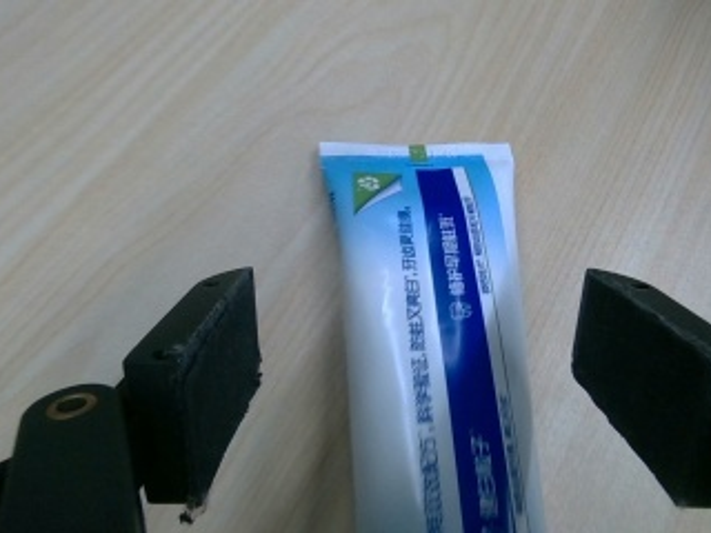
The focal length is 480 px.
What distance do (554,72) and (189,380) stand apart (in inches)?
6.32

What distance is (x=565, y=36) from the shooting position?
17.3 centimetres

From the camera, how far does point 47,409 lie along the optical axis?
65 mm

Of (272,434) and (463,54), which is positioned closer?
(272,434)

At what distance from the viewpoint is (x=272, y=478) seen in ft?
0.402

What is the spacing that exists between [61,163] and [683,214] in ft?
0.642

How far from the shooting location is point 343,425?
0.128 m

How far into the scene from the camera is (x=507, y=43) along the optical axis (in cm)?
17.1

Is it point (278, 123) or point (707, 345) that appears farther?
point (278, 123)

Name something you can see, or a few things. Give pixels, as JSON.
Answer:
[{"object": "tube", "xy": [438, 343]}]

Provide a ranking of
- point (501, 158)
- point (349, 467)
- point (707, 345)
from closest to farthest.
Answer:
point (707, 345) → point (349, 467) → point (501, 158)

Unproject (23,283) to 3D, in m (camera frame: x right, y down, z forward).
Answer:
(-0.093, 0.005, 0.138)

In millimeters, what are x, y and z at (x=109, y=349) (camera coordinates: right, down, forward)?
(-66, 22, 132)

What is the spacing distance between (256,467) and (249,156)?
91 millimetres

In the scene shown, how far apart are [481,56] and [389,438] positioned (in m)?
0.133

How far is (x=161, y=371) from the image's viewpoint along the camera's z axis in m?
0.065

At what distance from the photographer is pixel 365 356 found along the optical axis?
11.4 cm

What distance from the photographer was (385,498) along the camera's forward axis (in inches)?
4.14
